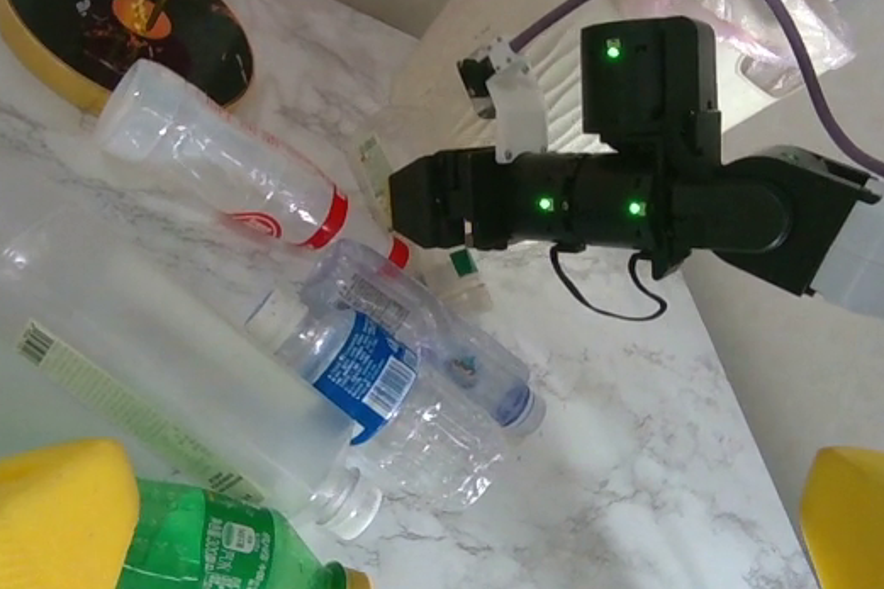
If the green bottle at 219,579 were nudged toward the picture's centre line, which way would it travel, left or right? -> right
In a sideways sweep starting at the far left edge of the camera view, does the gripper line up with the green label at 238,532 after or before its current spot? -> before
